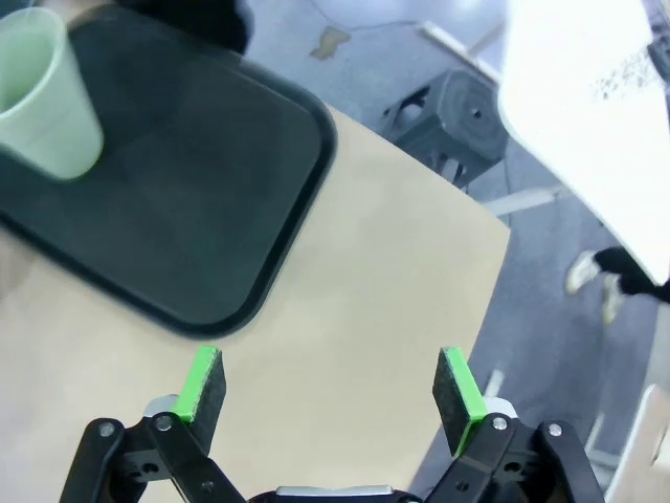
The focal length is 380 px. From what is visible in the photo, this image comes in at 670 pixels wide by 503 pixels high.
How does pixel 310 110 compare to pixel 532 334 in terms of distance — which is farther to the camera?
pixel 532 334

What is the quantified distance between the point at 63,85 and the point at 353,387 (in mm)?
359

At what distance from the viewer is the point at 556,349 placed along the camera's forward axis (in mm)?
1520

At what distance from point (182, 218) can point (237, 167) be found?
70 millimetres

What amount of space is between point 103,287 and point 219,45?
28.0 cm

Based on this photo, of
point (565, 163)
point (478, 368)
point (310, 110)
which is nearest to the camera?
point (310, 110)

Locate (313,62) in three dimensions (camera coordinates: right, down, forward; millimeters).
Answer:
(-82, -739, 1286)

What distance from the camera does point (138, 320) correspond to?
1.009ft

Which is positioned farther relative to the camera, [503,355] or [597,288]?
[597,288]

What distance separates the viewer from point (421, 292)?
400 millimetres

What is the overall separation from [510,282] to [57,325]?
59.71 inches

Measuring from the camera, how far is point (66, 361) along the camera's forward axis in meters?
0.282

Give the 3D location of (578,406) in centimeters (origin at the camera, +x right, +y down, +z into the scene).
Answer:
(124.5, 74.6, 156.6)

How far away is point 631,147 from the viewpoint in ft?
1.912

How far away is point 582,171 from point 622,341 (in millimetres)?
1852

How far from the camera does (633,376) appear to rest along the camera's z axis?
1.769 metres

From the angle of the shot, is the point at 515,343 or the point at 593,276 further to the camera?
the point at 593,276

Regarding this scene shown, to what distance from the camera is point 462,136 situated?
976 mm

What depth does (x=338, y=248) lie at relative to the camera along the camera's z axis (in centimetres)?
37.3

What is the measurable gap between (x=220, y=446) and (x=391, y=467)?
0.618ft

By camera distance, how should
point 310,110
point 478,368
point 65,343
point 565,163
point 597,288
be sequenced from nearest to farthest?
point 65,343 < point 310,110 < point 565,163 < point 478,368 < point 597,288

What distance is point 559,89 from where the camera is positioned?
511 millimetres

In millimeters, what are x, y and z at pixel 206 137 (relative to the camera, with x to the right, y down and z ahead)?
(-123, -117, 336)
